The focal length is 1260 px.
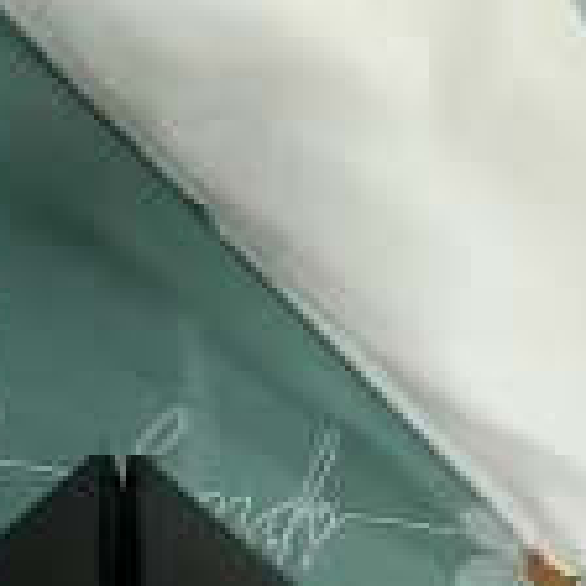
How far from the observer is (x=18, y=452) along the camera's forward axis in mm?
317

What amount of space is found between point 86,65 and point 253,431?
0.12 metres

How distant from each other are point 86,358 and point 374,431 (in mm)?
119

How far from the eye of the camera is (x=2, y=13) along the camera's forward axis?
1.042 feet

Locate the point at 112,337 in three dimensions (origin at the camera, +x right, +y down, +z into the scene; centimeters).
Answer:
(-4.9, 1.2, 34.0)

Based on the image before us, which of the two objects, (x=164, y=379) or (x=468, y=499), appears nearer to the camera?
(x=164, y=379)

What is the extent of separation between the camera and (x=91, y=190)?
33.6cm

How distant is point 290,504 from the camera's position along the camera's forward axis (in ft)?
1.27

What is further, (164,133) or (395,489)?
(395,489)

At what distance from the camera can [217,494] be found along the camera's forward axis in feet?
1.20

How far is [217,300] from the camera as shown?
36.8 cm

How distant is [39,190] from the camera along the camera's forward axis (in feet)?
1.06

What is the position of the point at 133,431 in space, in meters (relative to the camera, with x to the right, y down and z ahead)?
(-0.044, 0.038, 0.344)

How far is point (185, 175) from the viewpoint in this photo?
1.137ft

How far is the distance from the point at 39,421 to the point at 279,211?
8.6 cm

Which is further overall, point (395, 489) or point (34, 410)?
point (395, 489)

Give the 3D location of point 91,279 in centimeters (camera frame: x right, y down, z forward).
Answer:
(-5.4, -0.4, 33.5)

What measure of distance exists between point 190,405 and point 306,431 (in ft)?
0.16

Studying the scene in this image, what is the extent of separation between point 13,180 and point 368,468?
0.525 feet

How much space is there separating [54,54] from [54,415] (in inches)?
3.72

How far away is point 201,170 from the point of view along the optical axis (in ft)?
1.11
